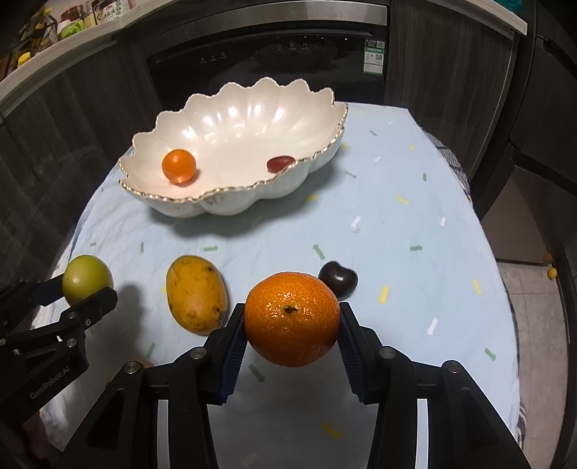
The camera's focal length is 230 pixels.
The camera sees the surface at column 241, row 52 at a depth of 0.40 meters.
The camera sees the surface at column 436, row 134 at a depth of 0.47 meters.
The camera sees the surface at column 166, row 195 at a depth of 0.25 meters.
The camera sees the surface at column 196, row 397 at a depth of 0.05 meters.
